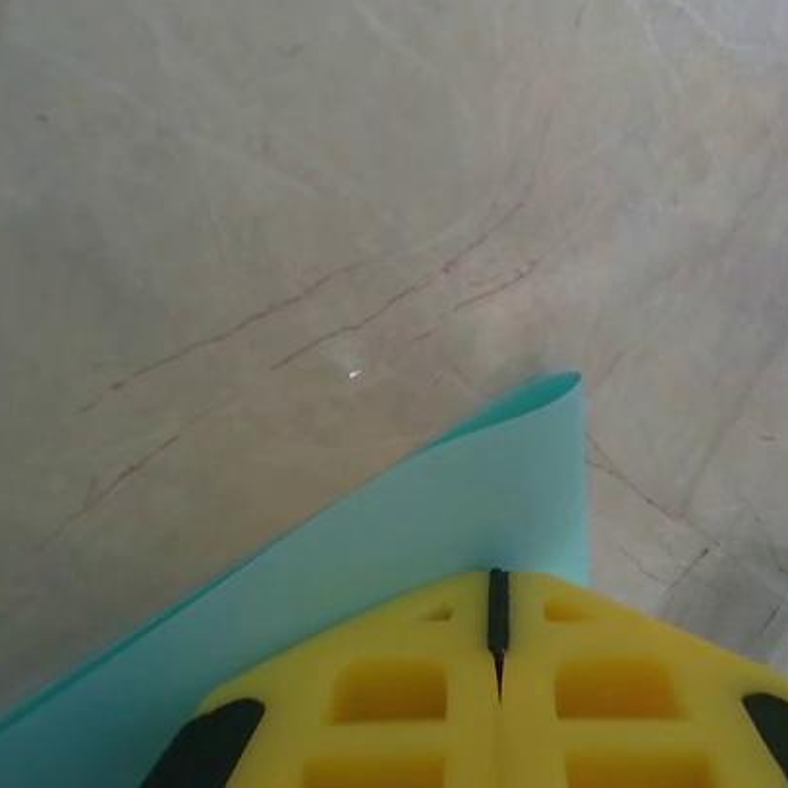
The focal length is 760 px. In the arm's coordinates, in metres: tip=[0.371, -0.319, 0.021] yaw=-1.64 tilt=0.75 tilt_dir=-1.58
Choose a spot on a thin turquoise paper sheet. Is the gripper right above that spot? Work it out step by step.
Thin turquoise paper sheet: at (493, 493)
Spot straight below the gripper: (487, 604)
Offset right in the image ~ 0.001 m
Offset up in the image ~ 0.017 m
Image right, in the arm's axes = (cos(yaw), sin(yaw)) = (cos(-1.64), sin(-1.64)) = (-0.069, -0.998)
Image up, in the arm's axes = (-sin(yaw), cos(yaw)) = (0.998, -0.069)
Move = offset right * image right + offset up * image up = 0.001 * (-0.069, -0.998) + 0.017 * (0.998, -0.069) = (0.017, -0.002) m
Goal = tip + move = (0.371, -0.319) + (0.017, -0.002) = (0.388, -0.321) m
Distance to move = sqrt(0.017**2 + (-0.002)**2) = 0.017 m
Lined up (within 0.02 m)? 0.017 < 0.02, so yes
